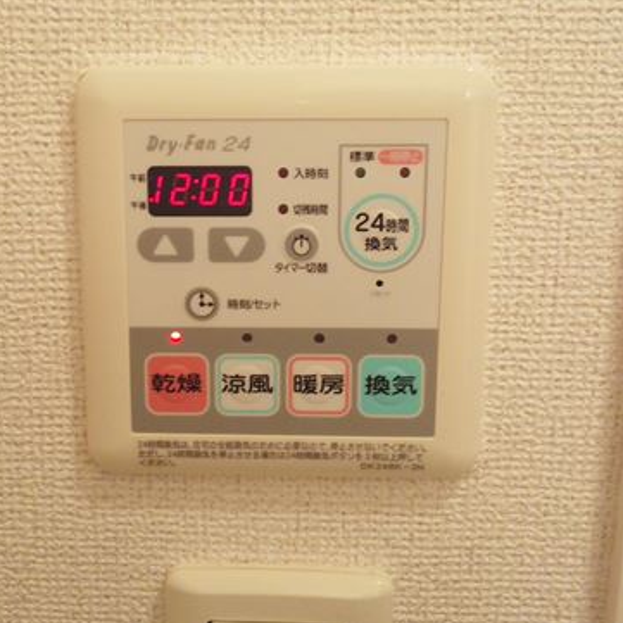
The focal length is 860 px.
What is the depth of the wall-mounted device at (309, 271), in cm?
24.2
